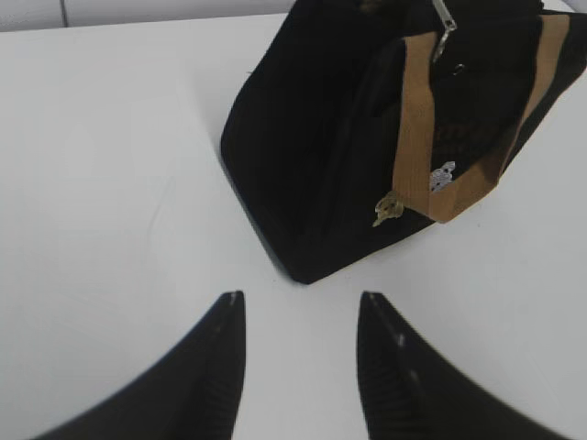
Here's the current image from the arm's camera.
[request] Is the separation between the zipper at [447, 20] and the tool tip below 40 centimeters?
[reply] Yes.
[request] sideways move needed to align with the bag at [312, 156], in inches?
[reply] right 0.4
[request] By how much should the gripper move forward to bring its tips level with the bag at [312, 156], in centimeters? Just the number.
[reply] 22.5
